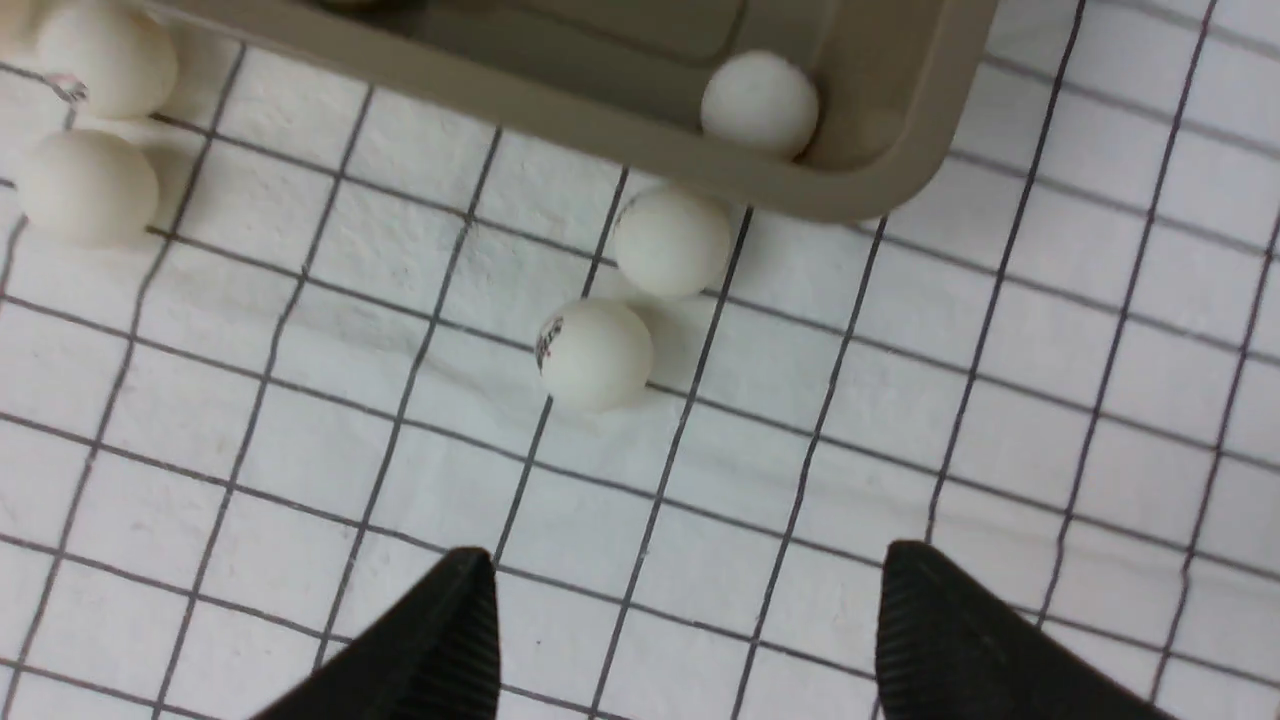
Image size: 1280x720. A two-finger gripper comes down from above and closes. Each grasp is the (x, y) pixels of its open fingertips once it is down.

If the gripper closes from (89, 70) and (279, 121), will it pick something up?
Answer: No

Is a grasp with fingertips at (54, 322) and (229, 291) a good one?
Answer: No

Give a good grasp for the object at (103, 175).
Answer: [[64, 277], [155, 122]]

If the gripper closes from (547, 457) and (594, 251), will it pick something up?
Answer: No

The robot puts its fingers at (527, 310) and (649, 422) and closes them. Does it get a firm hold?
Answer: Yes

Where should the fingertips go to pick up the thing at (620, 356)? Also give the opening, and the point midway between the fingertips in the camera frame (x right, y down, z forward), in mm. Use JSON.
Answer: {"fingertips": [[504, 352], [681, 373]], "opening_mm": 62, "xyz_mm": [-23, -5, 316]}

